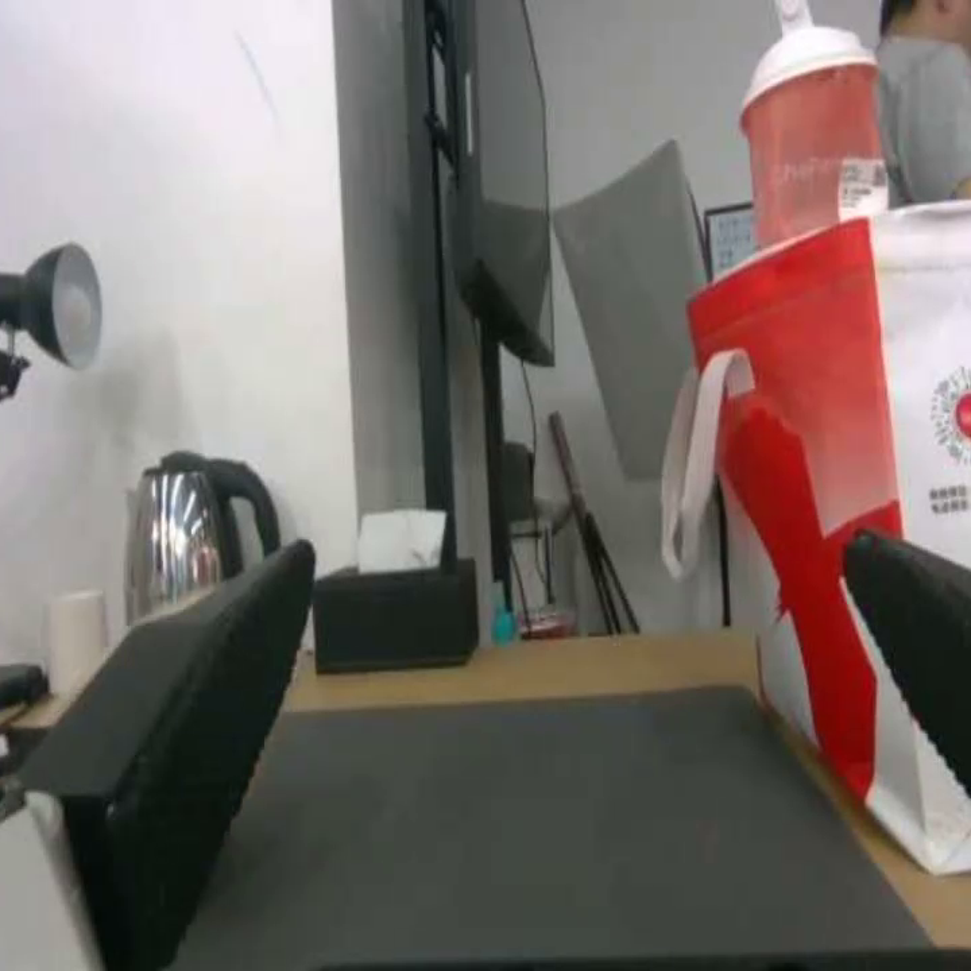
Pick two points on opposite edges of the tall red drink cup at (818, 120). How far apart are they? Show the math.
True span ≈ 8.5 cm
Edges: (741, 127), (876, 115)
Span in pixels = √((876 − 741)² + (127 − 115)²) = 136 px
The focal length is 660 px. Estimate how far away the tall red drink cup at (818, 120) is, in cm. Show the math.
Depth = focal length × true span / span in pixels = 660 × 8.5 / 136 = 41.2 cm
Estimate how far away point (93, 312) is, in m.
0.876
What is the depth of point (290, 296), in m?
0.973
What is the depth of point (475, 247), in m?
0.867
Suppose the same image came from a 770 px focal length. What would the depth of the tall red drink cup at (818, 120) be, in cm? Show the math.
Depth = focal length × true span / span in pixels = 770 × 8.5 / 136 = 48.1 cm
